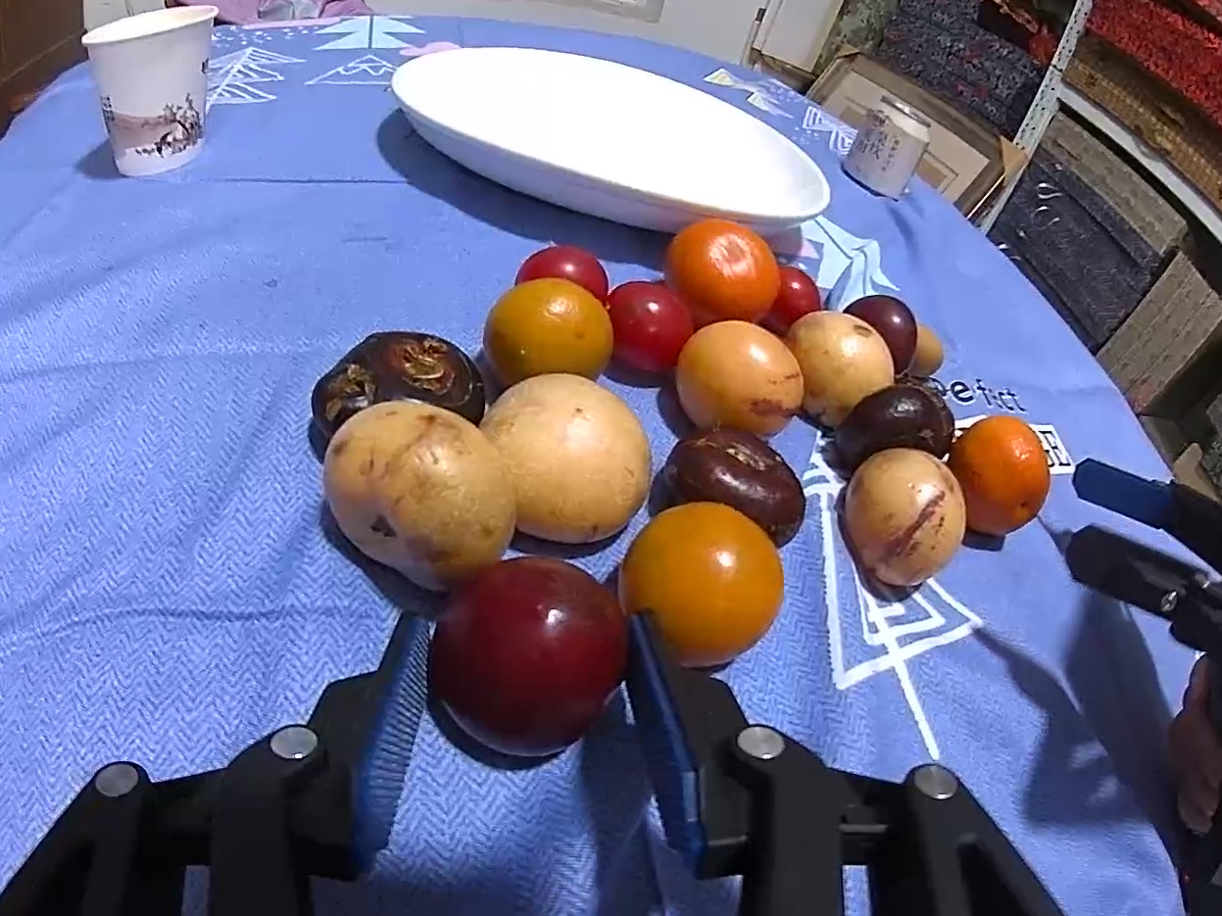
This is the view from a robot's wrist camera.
For the dark red plum at (529, 655), the width is 3.4 cm.
The distance between the lens and the dark red plum at (529, 655) is 10.0 cm.
